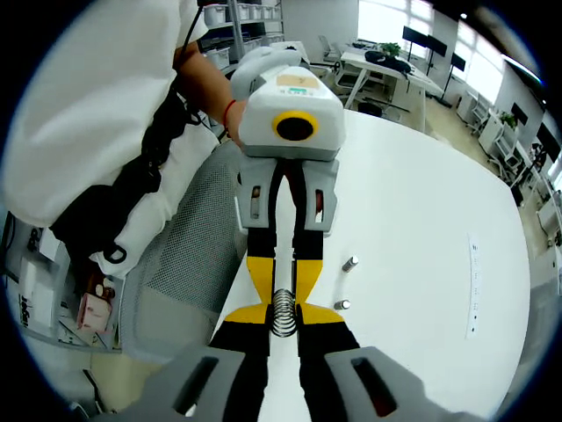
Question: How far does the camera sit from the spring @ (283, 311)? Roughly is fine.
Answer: It's 108 mm away.

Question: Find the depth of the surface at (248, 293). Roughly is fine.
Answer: 328 mm.

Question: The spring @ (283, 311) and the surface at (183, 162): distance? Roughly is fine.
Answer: Roughly 234 mm in a straight line.

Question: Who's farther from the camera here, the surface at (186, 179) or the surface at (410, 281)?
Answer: The surface at (410, 281) is more distant.

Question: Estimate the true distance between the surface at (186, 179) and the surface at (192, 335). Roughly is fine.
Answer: They're about 284 mm apart.

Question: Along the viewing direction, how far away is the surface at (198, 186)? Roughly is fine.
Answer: That's 314 mm.

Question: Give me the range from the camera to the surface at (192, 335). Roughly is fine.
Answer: The surface at (192, 335) sits about 270 mm away.

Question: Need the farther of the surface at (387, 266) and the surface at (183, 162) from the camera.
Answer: The surface at (387, 266), by depth.

